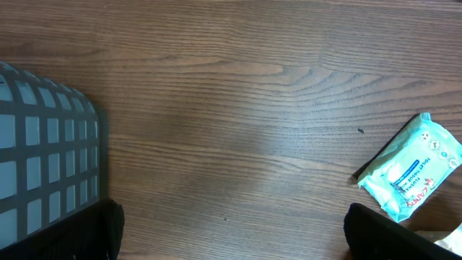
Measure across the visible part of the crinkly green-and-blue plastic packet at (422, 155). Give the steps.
Real size ≈ 12.0 cm
Edges: (379, 202), (446, 130)
Apparent size = √((446 - 379)² + (202 - 130)²) = 98 px
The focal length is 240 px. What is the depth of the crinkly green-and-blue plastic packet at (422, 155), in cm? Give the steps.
Distance = focal length · real size / apparent size = 240 · 12.0 / 98 = 29.4 cm
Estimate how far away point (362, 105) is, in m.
0.310
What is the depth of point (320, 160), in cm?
31.5
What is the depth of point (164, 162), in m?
0.332
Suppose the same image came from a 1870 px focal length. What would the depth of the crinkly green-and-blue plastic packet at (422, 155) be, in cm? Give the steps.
Distance = focal length · real size / apparent size = 1870 · 12.0 / 98 = 229.0 cm
